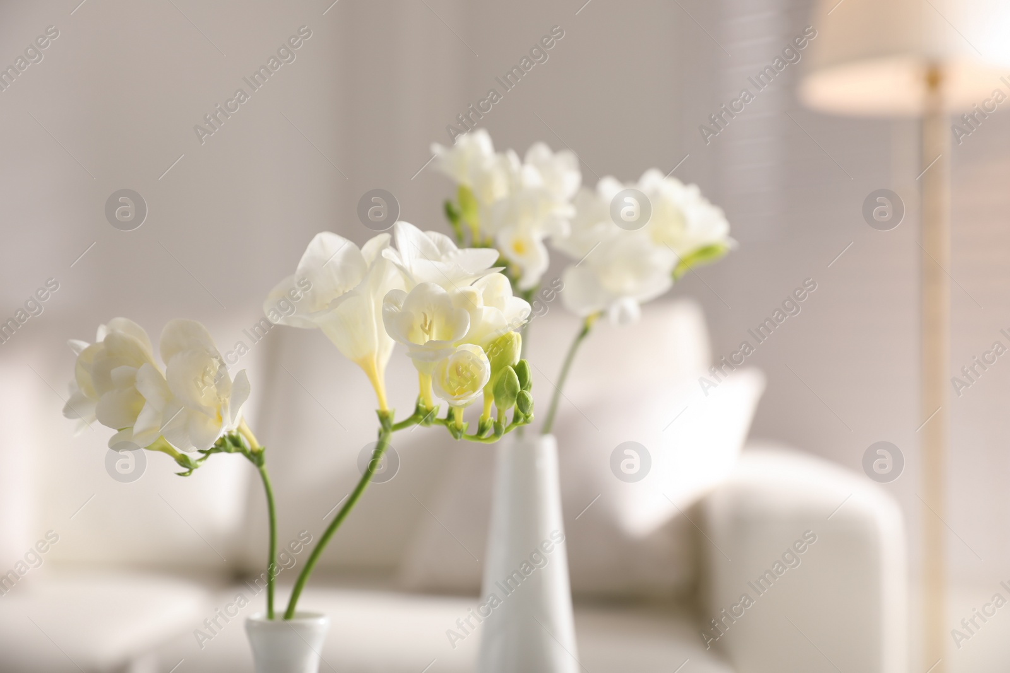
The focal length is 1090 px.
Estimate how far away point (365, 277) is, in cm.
39.9
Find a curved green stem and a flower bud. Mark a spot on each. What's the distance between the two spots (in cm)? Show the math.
Curved green stem: at (341, 514), depth ~ 41.2 cm
Flower bud: at (462, 375), depth ~ 38.1 cm
Offset in the image plane ~ 7.2 cm
Depth offset = 41.2 - 38.1 = 3.1 cm
Straight-line distance = sqrt(offset in the image plane**2 + depth offset**2) = sqrt(7.2**2 + 3.1**2) = 7.8 cm
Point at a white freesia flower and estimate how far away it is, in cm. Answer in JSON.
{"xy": [154, 393], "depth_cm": 37.9}
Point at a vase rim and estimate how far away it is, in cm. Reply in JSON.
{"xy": [294, 620], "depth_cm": 39.9}
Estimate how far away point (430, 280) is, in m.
0.39
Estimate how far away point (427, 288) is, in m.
0.38
